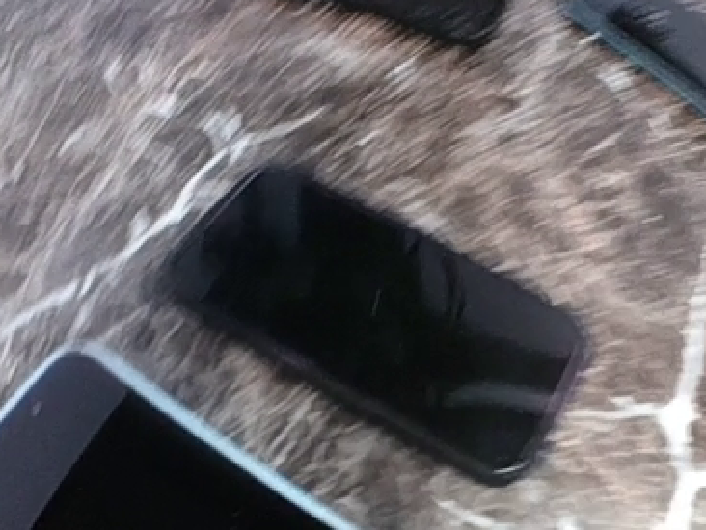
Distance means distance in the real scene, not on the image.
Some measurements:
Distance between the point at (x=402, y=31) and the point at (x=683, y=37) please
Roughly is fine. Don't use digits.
one hundred seventy-four millimetres

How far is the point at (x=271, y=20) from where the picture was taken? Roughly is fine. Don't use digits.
three hundred fifty-four millimetres

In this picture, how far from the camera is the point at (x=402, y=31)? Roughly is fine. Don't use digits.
three hundred fifty-four millimetres

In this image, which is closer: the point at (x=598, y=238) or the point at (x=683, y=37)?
the point at (x=598, y=238)

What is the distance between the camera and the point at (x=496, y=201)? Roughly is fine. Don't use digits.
two hundred eighty-three millimetres

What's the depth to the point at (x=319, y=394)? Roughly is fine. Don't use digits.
two hundred twenty-five millimetres

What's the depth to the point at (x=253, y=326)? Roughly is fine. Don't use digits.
two hundred thirty-one millimetres

